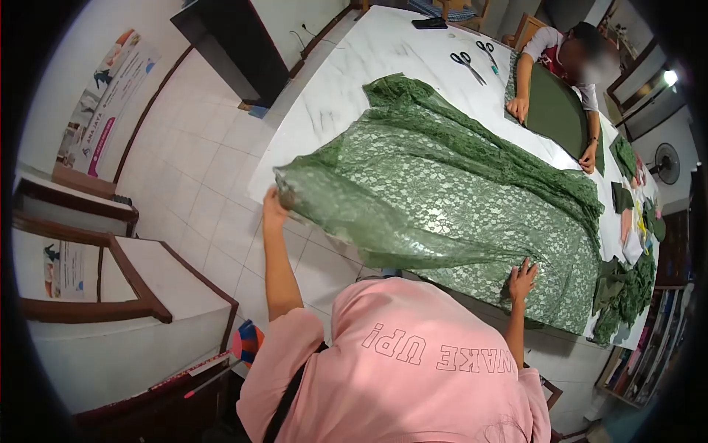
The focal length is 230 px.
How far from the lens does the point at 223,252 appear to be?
1553 mm

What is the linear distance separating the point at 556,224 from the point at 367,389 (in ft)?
2.707

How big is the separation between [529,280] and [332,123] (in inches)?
32.16

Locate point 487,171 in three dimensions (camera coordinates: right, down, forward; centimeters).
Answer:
(40.7, -15.8, 62.5)

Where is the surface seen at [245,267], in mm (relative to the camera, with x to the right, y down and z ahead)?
(-865, 348, 1533)

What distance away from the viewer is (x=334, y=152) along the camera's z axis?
0.700 metres

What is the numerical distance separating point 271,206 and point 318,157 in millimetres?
231

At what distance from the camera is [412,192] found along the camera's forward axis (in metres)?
0.659

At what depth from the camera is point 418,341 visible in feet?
0.700

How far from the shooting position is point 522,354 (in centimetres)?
33.5

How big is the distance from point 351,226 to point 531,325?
78.4cm

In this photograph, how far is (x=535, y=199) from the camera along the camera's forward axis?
606 millimetres

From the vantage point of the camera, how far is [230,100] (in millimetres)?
1656

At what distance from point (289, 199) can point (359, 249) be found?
0.241 meters

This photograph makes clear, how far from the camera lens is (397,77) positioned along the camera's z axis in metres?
0.701

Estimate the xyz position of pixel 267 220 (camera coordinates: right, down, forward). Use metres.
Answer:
(-0.234, -0.004, 0.545)

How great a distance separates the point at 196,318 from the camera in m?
0.946

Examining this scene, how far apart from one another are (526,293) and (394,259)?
417 mm
